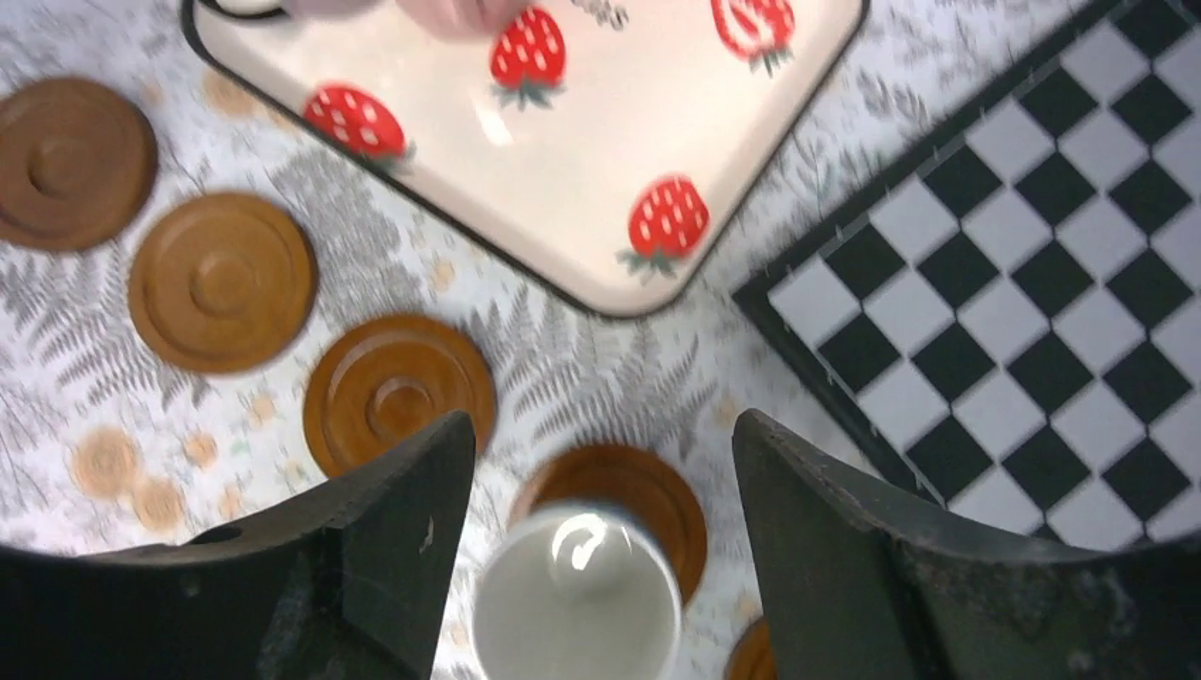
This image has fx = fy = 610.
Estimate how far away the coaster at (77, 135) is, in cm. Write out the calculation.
Real size: about 10.6 cm
Edges: (78, 78), (78, 250)
Size in the image = 250 - 78 = 172 px
Depth = focal length * real size / size in the image = 610 * 10.6 / 172 = 37.6 cm
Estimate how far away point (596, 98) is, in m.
0.365
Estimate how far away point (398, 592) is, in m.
0.095
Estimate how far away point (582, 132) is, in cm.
36.3
